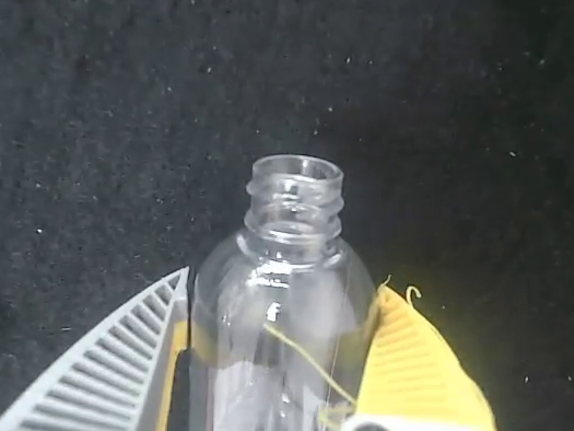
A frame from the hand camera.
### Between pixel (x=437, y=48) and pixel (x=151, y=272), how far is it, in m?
0.095 m

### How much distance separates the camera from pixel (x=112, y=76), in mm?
121 mm

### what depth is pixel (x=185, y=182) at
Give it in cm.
13.0 cm

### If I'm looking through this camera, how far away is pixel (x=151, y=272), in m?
0.137 m

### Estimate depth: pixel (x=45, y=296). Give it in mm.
137 mm

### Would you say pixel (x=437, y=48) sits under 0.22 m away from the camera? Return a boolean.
true

